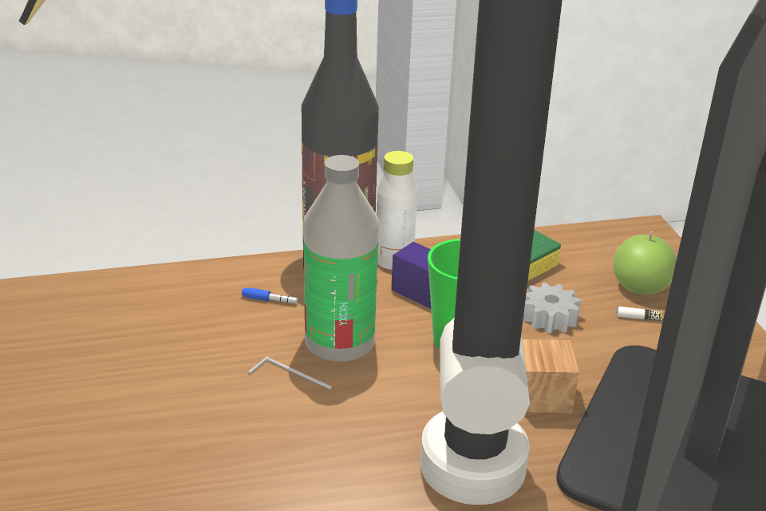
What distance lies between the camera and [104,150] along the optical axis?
9.661ft

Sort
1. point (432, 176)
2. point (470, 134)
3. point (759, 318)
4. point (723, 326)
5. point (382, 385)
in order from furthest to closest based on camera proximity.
point (432, 176) → point (759, 318) → point (382, 385) → point (723, 326) → point (470, 134)

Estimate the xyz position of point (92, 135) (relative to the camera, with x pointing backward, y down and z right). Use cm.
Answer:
(-302.4, -35.5, -85.9)

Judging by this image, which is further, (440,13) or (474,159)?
(440,13)

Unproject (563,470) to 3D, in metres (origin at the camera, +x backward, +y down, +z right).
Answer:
(-0.838, 0.176, 0.148)

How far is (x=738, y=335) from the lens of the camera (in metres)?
0.778

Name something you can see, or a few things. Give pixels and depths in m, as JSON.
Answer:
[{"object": "bottle", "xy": [340, 266], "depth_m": 0.907}, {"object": "hex key", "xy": [290, 370], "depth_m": 0.948}]

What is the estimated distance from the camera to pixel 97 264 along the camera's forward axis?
2.445 metres

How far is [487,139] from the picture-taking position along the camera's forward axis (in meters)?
0.665

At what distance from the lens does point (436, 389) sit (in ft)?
3.066

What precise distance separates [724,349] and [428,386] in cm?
27.0

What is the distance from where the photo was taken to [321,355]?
3.169ft

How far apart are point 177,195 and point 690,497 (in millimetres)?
2111

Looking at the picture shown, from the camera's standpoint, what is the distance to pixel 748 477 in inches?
33.00

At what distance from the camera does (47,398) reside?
2.978 feet

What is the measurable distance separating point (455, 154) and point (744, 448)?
6.372 feet

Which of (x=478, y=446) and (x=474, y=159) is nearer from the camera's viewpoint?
(x=474, y=159)

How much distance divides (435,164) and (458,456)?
1874 millimetres
